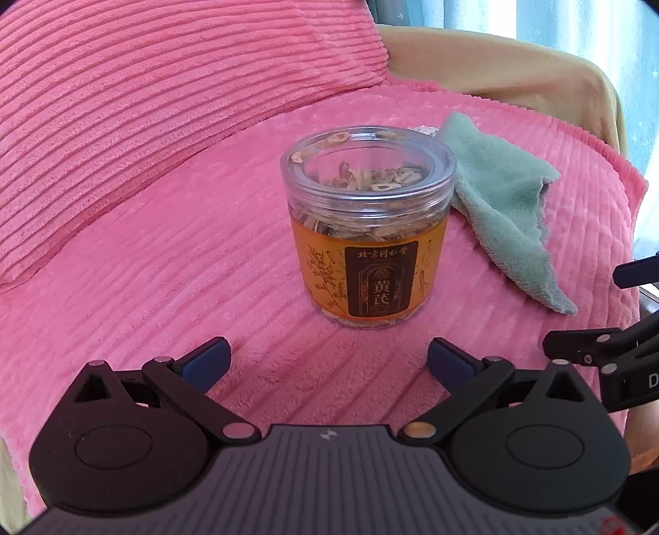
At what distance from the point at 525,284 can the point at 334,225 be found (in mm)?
128

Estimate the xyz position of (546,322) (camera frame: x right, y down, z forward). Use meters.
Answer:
(0.143, 0.034, 0.165)

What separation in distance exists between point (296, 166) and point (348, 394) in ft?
0.39

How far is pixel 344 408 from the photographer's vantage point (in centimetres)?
14.7

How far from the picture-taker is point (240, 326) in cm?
18.9

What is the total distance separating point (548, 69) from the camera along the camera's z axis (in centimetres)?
39.7

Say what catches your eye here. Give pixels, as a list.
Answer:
- clear orange-labelled plastic jar (368,230)

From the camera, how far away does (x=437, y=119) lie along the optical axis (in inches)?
16.64

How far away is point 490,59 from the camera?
47.2 centimetres

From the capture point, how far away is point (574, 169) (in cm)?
30.3

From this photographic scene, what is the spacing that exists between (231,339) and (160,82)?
351 mm

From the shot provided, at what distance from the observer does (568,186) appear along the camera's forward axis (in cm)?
27.4

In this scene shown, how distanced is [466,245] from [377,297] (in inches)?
4.20

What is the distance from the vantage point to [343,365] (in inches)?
6.49

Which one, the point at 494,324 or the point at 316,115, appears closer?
the point at 494,324

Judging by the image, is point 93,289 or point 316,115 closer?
point 93,289

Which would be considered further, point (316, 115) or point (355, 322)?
point (316, 115)

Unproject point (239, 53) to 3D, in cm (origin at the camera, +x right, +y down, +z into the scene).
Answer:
(-13.6, -32.7, 36.8)
